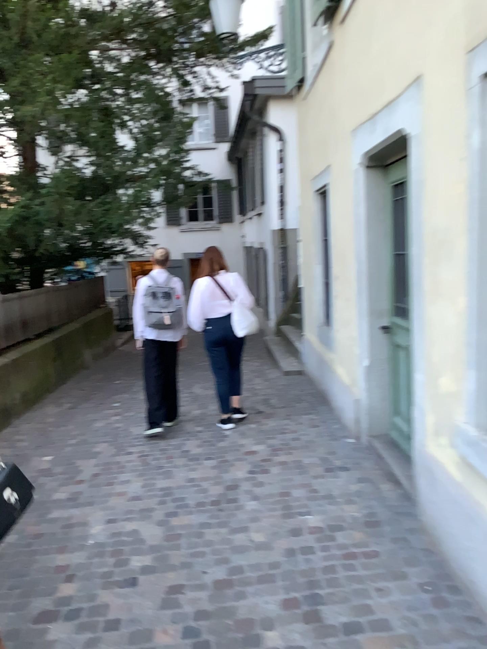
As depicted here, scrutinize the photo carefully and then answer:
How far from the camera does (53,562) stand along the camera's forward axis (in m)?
2.84

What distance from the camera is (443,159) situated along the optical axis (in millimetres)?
2344

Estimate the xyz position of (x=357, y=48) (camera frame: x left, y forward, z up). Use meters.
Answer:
(-0.80, 3.72, 1.86)

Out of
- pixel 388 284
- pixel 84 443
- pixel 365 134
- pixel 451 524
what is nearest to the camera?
pixel 451 524

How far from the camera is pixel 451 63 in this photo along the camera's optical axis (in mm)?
2240

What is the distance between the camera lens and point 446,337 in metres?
2.49

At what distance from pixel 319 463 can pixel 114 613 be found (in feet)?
6.22

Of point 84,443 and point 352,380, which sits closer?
point 352,380

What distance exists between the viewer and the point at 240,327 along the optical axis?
481 cm

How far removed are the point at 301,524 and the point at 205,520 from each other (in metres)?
0.58

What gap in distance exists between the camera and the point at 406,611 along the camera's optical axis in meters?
2.18

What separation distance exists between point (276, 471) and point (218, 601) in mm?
1478

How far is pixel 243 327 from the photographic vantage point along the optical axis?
4.83 metres

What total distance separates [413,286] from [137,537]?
7.43 ft

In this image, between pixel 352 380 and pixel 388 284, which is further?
pixel 352 380

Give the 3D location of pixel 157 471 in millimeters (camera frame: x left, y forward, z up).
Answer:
(637, 4020, -1153)

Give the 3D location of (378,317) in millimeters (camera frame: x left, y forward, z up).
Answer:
(-987, 3916, 3)

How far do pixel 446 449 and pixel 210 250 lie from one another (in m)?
2.93

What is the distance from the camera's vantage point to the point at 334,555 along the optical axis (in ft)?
8.66

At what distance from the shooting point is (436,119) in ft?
7.87

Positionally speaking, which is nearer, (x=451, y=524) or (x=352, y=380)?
(x=451, y=524)

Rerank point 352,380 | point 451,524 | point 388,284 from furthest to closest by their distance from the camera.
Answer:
point 352,380, point 388,284, point 451,524

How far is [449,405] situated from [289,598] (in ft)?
3.69
